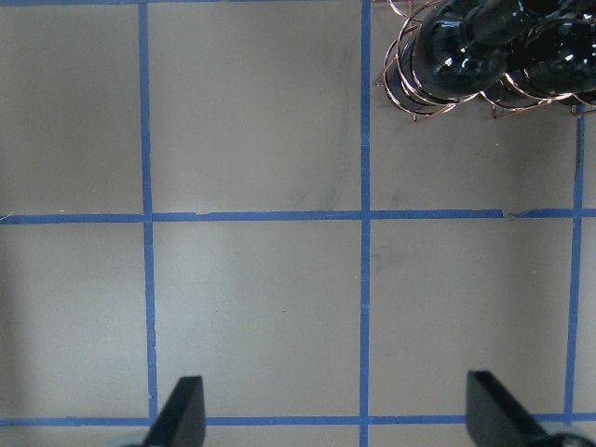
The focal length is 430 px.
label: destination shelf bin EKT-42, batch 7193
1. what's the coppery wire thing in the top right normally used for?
holding bottles
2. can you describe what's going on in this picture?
the camera is looking at a pale grey surface divided into big squares by blue lines. dark, shiny glass and coppery wire show in the top right corner, and dark gripper fingers poke in at the bottom. most of the surface is empty.
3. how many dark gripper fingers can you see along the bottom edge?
there are two gripper fingers.
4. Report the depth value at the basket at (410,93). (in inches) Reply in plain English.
Approximately 15.2 in.
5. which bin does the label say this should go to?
it should go to bin EKT-42.
